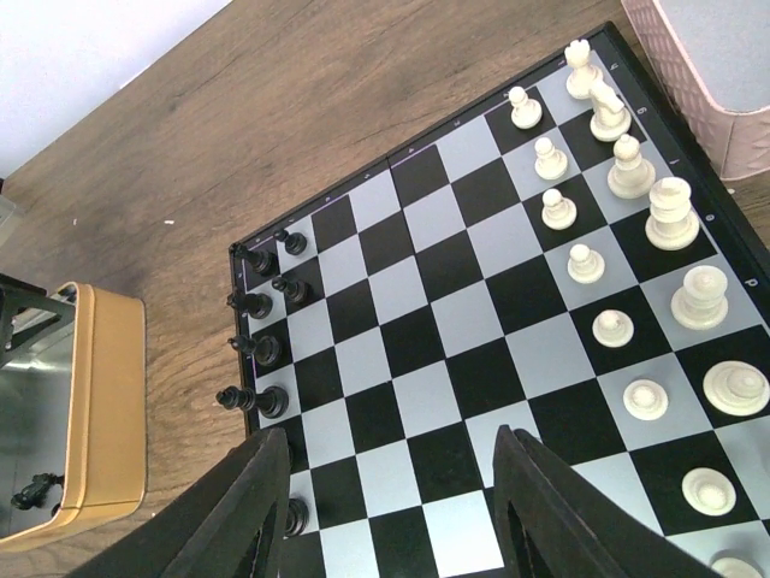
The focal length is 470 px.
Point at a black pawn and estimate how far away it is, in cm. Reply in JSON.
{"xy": [295, 241], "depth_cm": 30.6}
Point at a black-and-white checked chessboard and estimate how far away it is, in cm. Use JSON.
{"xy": [442, 330], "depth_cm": 24.5}
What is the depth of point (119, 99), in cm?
56.6
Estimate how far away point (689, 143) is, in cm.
20.9
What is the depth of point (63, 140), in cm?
61.9
